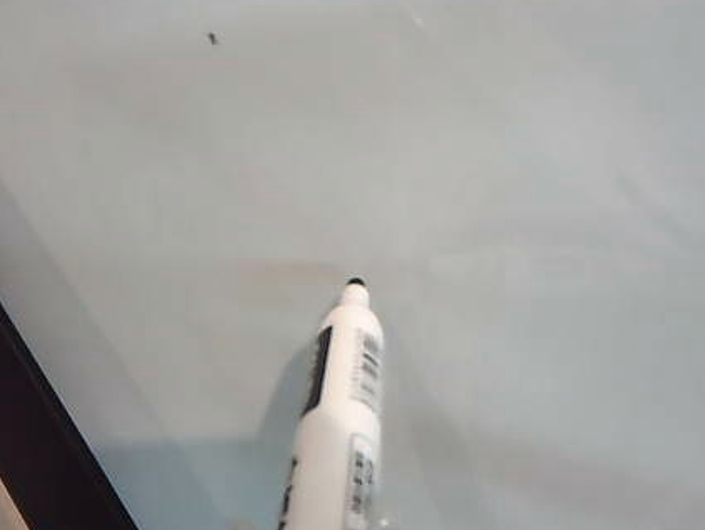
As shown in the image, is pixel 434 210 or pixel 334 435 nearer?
pixel 334 435

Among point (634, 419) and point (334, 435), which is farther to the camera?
point (634, 419)

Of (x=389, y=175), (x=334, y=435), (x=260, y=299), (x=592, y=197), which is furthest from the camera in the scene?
(x=260, y=299)

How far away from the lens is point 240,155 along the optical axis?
0.745 ft

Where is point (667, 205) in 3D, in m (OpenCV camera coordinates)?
(0.060, -0.011, 0.142)

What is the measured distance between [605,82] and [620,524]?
9.4 centimetres

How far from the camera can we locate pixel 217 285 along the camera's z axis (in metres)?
0.251

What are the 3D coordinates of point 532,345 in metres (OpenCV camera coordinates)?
(0.041, 0.018, 0.170)

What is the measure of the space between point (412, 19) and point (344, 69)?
2.5 cm

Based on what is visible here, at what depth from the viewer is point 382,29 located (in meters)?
0.179

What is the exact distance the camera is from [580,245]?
156 millimetres

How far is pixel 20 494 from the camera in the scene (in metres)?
0.354

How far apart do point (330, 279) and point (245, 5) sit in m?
0.079

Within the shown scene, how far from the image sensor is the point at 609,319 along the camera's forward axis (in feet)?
0.510

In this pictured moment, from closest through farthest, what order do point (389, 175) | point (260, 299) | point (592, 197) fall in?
point (592, 197)
point (389, 175)
point (260, 299)

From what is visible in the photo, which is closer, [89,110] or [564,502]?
[564,502]

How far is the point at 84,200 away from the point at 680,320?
23.0 centimetres

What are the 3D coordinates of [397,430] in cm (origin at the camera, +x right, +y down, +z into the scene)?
(1.2, 4.5, 20.7)

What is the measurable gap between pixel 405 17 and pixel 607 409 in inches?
3.87

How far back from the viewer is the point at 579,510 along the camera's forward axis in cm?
17.1

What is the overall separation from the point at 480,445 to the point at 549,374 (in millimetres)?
30

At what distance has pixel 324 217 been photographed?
208 millimetres

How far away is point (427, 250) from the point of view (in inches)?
7.29
